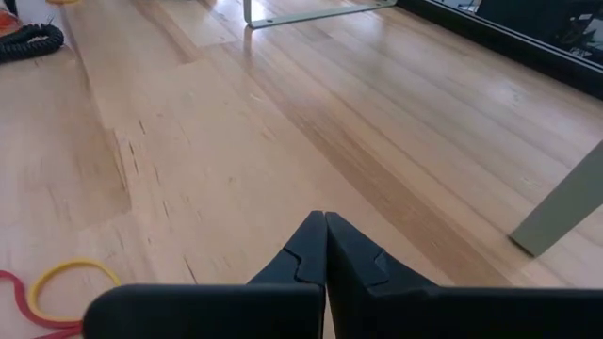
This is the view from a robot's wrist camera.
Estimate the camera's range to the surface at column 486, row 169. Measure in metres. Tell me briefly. About 0.200m from the camera.
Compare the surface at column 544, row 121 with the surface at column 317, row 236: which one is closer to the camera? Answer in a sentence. The surface at column 317, row 236 is closer.
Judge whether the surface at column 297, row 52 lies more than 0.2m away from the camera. yep
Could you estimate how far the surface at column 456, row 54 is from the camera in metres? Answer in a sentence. The depth is 0.328m.
